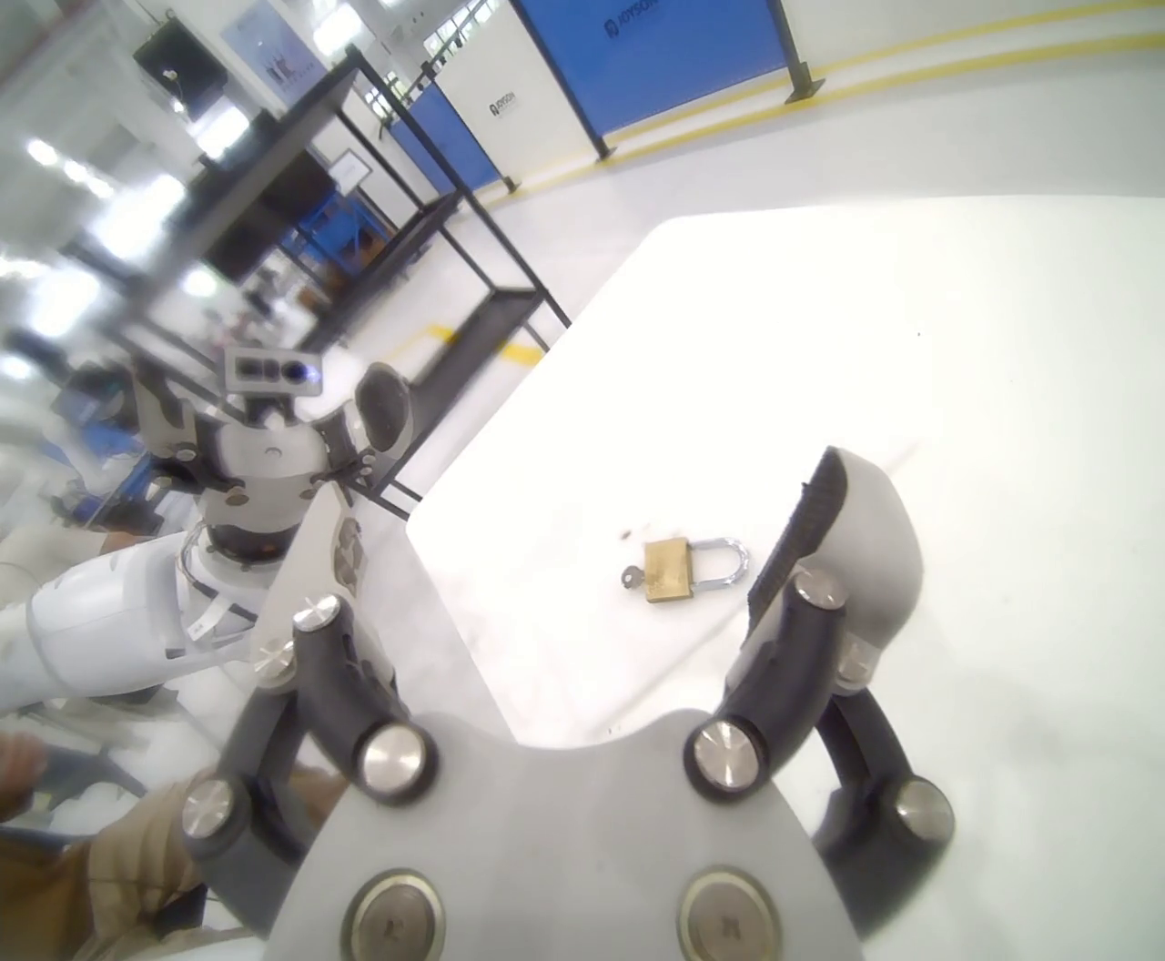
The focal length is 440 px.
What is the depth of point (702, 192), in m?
1.854
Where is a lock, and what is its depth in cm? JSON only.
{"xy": [665, 571], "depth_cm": 32.2}
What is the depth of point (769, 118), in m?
1.843
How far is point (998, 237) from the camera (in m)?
0.311
